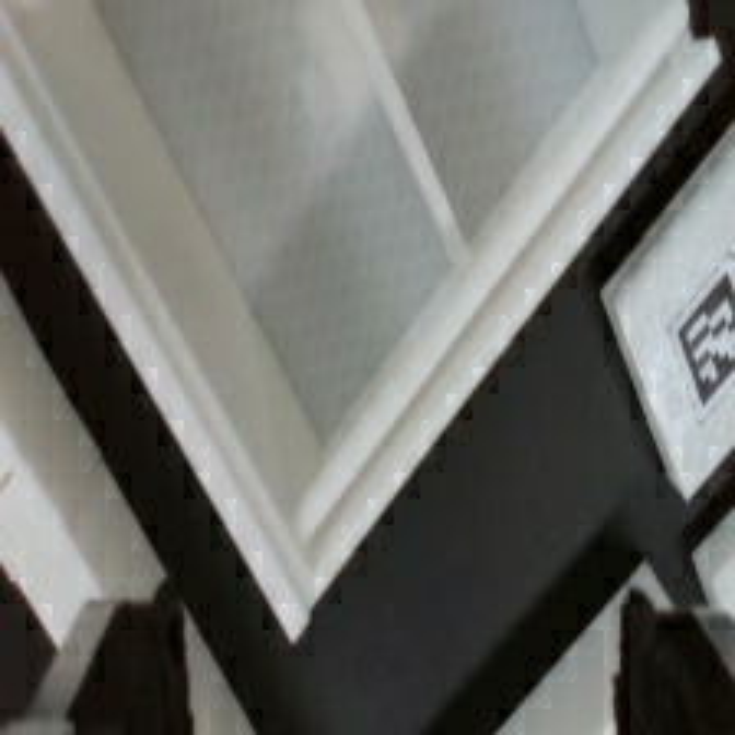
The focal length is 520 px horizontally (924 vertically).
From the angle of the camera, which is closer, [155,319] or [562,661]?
[155,319]

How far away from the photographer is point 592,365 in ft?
0.646

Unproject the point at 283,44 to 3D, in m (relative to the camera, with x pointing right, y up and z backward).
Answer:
(-0.030, 0.060, -0.173)

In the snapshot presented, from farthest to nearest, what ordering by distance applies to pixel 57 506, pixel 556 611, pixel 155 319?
pixel 556 611 > pixel 57 506 > pixel 155 319

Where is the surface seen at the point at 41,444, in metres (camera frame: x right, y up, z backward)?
(-0.113, -0.016, -0.176)

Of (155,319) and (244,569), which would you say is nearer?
(155,319)

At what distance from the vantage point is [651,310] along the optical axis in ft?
0.595

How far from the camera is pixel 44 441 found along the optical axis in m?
0.177

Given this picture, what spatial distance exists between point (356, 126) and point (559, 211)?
7.3 centimetres

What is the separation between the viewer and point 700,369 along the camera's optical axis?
0.609 feet

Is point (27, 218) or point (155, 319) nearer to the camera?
point (155, 319)

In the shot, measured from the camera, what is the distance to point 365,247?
0.185 m

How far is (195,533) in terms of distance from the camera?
0.652ft

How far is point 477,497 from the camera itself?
0.202 m

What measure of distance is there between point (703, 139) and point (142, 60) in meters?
0.195

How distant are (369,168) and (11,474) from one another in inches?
5.20

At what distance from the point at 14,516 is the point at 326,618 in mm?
110

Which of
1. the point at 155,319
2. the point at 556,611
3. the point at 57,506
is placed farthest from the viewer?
the point at 556,611

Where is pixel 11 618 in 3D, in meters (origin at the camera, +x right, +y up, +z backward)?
(-0.141, -0.056, -0.201)

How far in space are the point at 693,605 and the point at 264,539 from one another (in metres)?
0.184

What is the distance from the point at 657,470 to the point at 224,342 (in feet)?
0.547

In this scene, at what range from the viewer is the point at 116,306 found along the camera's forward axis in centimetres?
12.4

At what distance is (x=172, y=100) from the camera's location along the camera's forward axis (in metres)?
0.174
